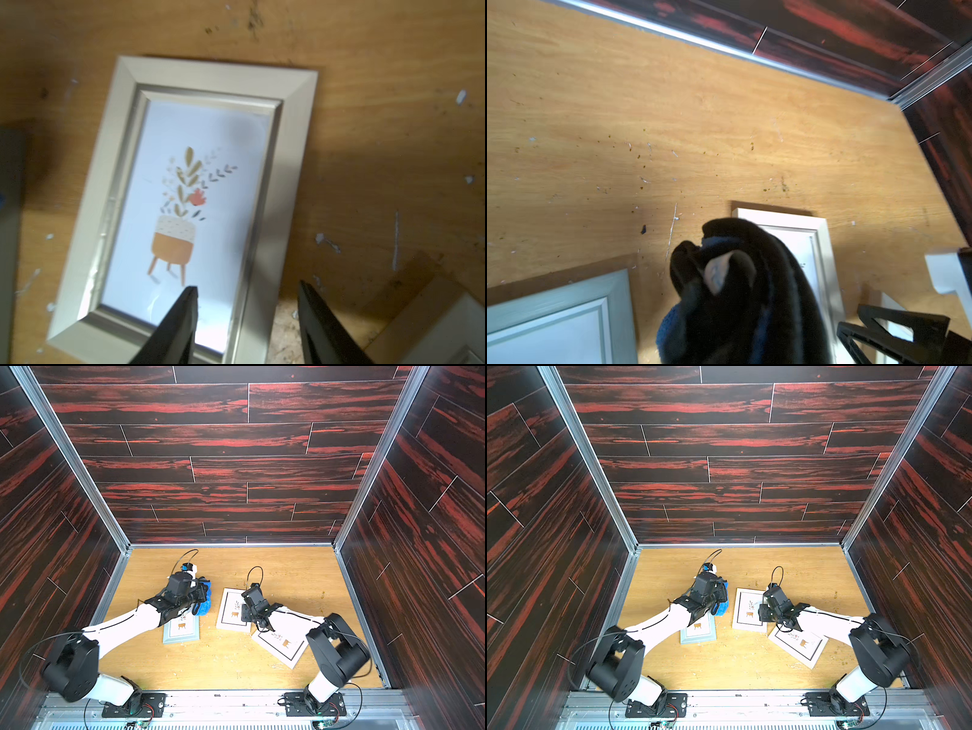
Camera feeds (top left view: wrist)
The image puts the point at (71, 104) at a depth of 177 mm.
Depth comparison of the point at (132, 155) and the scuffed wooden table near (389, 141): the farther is the point at (132, 155).
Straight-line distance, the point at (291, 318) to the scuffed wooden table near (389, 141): 116 mm.
